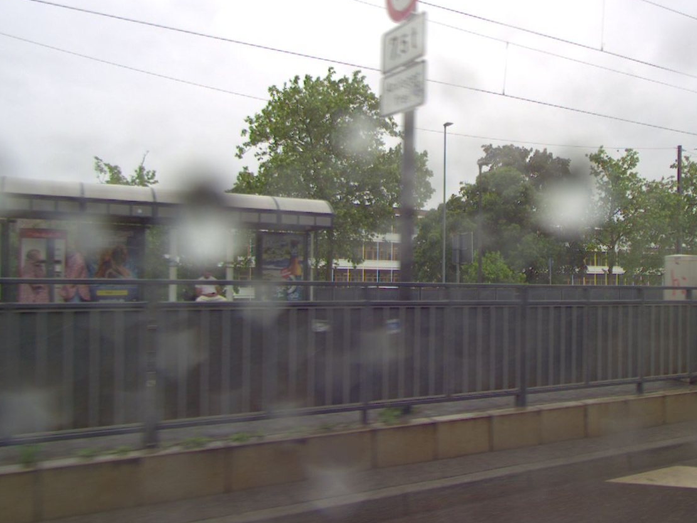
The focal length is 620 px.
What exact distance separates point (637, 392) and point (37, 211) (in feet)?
42.9

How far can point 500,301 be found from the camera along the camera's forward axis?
65.0ft

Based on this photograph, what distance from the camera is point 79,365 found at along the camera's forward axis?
359cm

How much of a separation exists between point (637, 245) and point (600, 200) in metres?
4.24

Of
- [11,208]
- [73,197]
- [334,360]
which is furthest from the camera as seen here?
[11,208]

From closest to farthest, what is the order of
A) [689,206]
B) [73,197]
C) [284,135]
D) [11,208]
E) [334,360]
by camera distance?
[334,360], [73,197], [11,208], [284,135], [689,206]

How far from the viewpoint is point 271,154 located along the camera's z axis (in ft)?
92.3

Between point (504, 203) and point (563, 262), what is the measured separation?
849 cm

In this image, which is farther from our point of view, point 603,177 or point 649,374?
point 603,177

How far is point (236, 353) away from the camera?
3.94m

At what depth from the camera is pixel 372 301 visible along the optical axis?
1777cm

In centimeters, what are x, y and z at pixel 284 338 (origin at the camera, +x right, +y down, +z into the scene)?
(-42, 49, 412)

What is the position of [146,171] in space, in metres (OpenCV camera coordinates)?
(-9.51, -4.12, 30.13)

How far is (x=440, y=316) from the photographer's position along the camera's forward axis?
15.4 m

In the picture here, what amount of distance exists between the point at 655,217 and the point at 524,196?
35.5 ft

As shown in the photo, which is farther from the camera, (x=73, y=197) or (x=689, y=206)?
(x=689, y=206)

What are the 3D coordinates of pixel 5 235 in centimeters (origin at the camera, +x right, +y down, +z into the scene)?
(-737, -53, 1390)

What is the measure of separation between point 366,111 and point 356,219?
2440cm

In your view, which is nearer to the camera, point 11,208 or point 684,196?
point 11,208

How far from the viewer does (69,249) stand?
13.4 meters

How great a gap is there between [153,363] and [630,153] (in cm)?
4411

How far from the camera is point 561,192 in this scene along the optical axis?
41127mm

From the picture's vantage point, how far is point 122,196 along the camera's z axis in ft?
43.6
